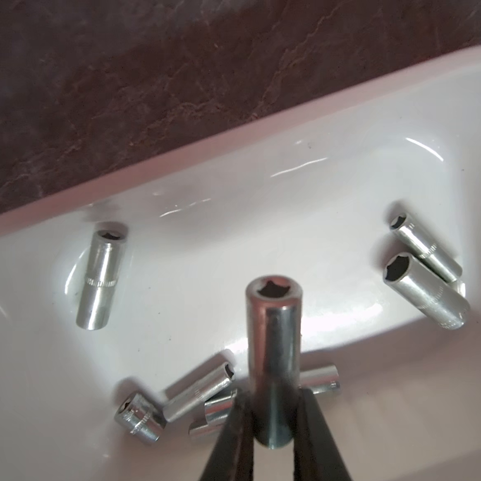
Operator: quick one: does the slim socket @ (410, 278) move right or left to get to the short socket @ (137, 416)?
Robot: left
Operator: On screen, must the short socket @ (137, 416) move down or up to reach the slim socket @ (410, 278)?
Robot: up
